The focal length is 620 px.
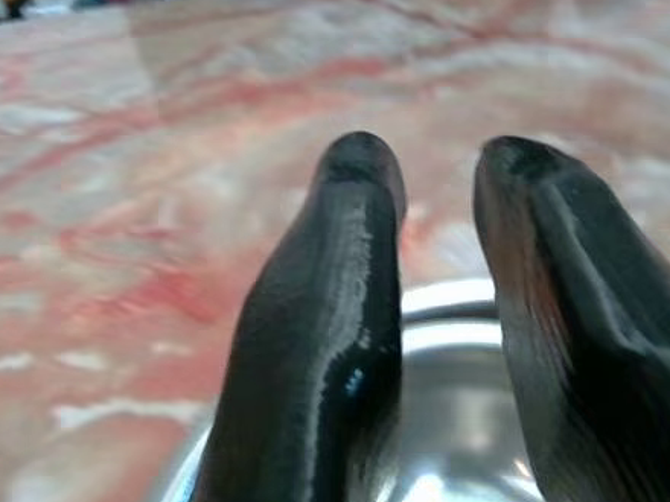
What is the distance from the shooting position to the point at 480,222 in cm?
10.1

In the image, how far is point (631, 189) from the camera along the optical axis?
0.300 m

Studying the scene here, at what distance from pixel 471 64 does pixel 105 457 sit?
36.7cm

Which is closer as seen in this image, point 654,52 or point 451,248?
point 451,248

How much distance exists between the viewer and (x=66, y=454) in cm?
22.2

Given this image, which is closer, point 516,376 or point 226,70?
point 516,376

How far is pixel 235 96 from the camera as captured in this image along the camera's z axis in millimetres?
468

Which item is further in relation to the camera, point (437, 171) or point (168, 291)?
point (437, 171)

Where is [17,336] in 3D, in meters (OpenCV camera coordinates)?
(-0.140, 0.037, 0.276)

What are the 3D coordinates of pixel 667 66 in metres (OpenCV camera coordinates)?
(0.234, -0.130, 0.413)

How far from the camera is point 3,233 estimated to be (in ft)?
1.147

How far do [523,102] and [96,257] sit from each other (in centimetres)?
27.5

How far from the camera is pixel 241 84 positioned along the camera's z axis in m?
0.487

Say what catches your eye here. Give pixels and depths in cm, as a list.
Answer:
- bowl (459,452): 17.7 cm

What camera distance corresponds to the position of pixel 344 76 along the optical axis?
1.539 ft

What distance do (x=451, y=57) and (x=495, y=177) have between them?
0.419m

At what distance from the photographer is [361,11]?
61.0 cm

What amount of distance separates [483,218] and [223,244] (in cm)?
22.8
